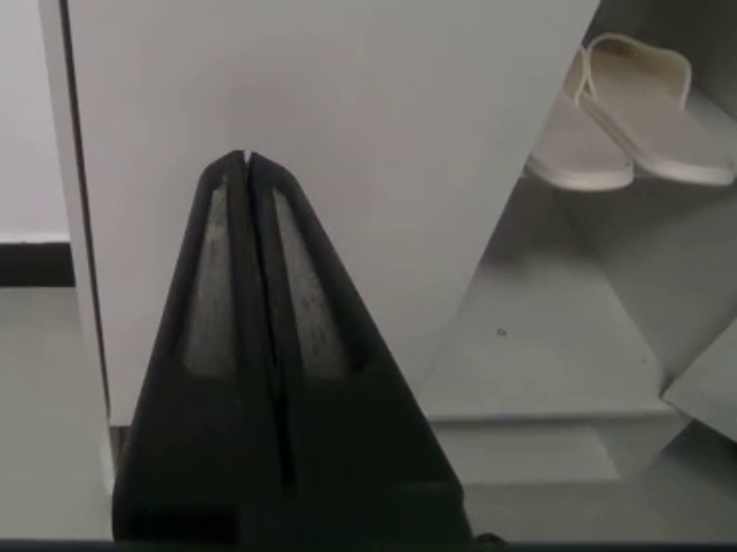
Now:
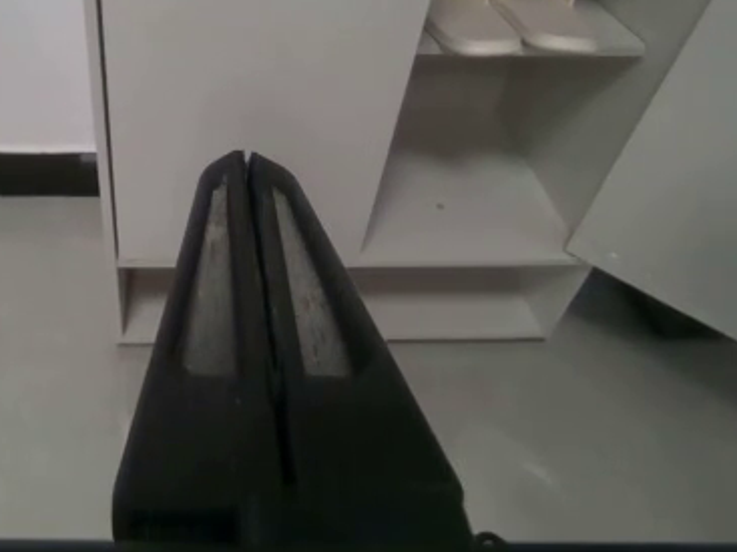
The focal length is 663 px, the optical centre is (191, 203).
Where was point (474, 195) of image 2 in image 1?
[541, 316]
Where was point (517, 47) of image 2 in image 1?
[630, 177]
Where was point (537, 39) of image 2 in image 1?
[652, 163]
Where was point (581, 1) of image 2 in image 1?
[693, 98]
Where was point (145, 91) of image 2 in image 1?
[138, 249]
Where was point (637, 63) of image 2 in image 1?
out of view
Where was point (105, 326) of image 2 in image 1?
[93, 466]
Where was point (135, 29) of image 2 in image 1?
[124, 178]
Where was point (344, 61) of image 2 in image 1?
[407, 211]
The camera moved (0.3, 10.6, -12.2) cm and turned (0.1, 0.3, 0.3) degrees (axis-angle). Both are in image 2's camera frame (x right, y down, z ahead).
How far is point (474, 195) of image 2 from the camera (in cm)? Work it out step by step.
Same point in image 1: (541, 316)
Lens distortion: small
With the camera's turn undone = (541, 316) rotated by (-0.1, -0.3, -0.3) degrees = (537, 315)
Parallax in y = 315 − 195 = 120 px
Pixels from centre = 315 − 203 = 112 px
Depth = (focal length × move down − pixels from centre × move ahead) ÷ parallax = (663 × 10.6 − 112 × (-12.2)) ÷ 120 = (7027.8 − (-1366.4)) ÷ 120 = 8394.2 ÷ 120 = 70.0 cm
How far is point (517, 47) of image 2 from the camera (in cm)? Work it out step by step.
Same point in image 1: (630, 177)
Lens distortion: small
With the camera's turn undone = (630, 177) rotated by (-0.1, -0.3, -0.3) degrees = (625, 176)
Parallax in y = 176 − 47 = 129 px
Pixels from centre = 176 − 203 = -27 px
Depth = (focal length × move down − pixels from centre × move ahead) ÷ parallax = (663 × 10.6 − (-27) × (-12.2)) ÷ 129 = (7027.8 − 329.4) ÷ 129 = 6698.4 ÷ 129 = 51.9 cm
